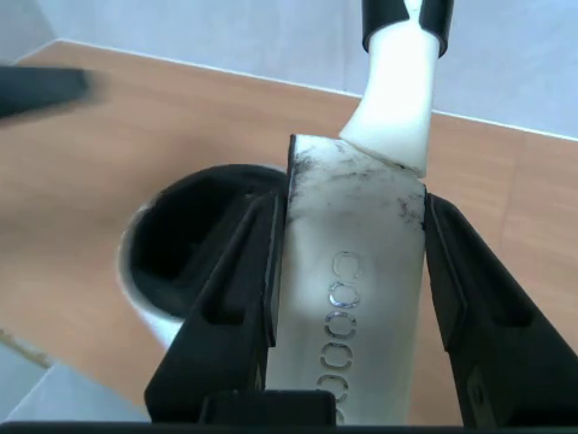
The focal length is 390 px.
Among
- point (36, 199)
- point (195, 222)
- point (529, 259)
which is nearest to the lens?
point (195, 222)

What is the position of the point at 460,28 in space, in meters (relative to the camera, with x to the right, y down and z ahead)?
(0.241, -0.265, 0.530)

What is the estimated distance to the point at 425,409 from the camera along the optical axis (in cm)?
37.1

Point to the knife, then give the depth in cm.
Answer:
(355, 229), 12.4 cm

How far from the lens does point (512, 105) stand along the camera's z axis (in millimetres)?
572

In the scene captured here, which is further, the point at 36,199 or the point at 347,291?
the point at 36,199

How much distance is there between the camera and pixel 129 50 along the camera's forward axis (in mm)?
927

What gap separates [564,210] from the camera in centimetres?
51.0

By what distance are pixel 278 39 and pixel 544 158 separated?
19.24 inches

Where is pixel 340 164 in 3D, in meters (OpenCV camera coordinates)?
(0.017, -0.017, 0.128)

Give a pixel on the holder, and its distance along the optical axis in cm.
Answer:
[181, 247], 31.5 cm

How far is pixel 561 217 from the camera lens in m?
0.503

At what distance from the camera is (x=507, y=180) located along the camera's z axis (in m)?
0.547

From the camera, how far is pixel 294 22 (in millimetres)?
672

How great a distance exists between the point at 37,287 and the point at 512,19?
0.744m

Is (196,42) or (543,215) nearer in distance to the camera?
(543,215)

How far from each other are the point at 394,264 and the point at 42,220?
660mm

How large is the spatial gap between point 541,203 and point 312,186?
0.528m

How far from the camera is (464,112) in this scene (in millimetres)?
620
